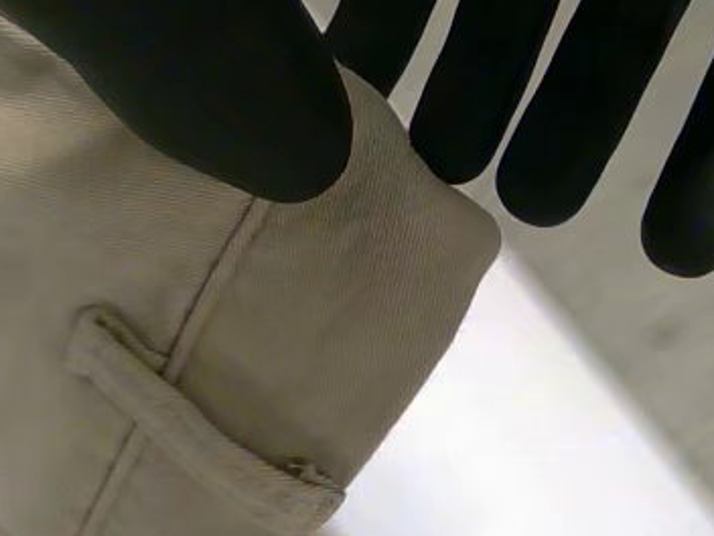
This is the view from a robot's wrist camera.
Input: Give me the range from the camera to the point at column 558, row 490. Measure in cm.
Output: About 54.6 centimetres from the camera.
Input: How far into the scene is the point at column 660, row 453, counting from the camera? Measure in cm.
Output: I'd say 68.1 centimetres.
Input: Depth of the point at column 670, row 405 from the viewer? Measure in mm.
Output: 693 millimetres or so.
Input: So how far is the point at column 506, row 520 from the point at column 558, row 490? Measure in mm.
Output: My estimate is 74 millimetres.
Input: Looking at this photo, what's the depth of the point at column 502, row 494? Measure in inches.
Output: Estimated at 19.9 inches.
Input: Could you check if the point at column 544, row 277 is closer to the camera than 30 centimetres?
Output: Nope.
